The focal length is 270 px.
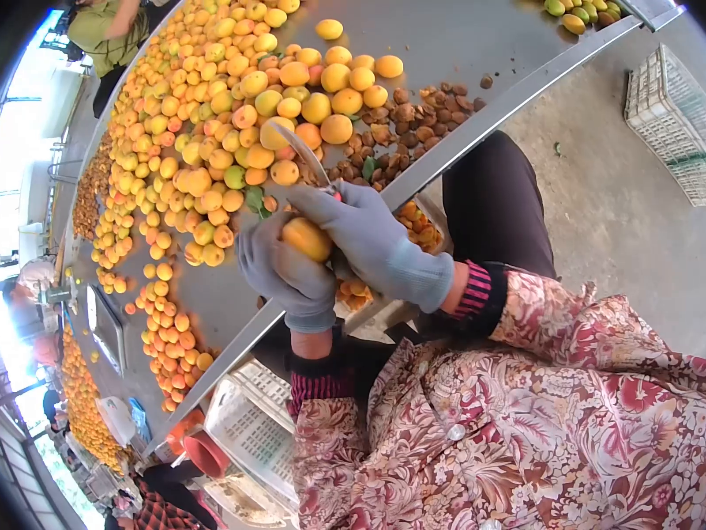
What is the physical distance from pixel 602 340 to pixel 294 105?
1.379 feet

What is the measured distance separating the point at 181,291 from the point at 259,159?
1.252ft

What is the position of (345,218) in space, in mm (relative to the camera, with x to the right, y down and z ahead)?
(-6, -33, 195)

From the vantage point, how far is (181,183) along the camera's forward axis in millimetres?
401

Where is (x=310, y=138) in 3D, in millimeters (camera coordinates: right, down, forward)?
(-59, -173, 341)

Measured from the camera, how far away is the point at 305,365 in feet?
0.886

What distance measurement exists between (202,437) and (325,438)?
0.889 metres

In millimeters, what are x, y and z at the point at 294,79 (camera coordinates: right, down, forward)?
(-86, -262, 313)

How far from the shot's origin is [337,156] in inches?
15.01

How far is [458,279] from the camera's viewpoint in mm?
192

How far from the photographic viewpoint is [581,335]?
0.138 meters

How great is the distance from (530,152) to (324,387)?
756 mm

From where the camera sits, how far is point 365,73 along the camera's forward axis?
0.997 ft

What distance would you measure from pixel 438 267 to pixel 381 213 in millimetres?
62

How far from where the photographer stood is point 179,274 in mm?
501

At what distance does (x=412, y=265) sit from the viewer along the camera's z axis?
7.49 inches

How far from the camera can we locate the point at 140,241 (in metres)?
0.566

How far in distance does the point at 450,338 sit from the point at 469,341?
2.9 cm
